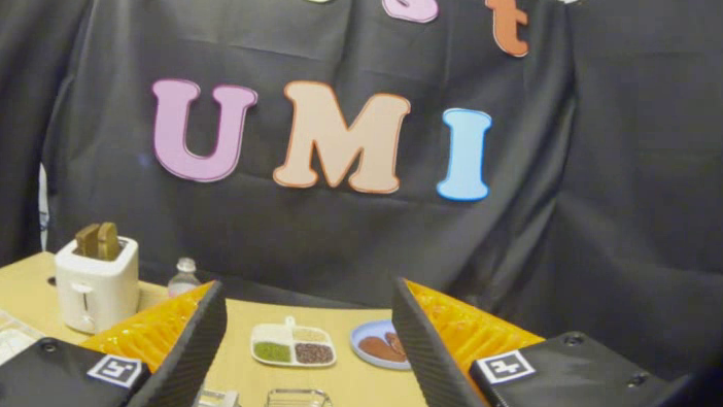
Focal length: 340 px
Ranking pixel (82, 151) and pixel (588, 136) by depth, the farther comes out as pixel (588, 136).
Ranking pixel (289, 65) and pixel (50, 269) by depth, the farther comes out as pixel (289, 65).
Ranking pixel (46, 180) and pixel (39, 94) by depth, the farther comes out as pixel (46, 180).
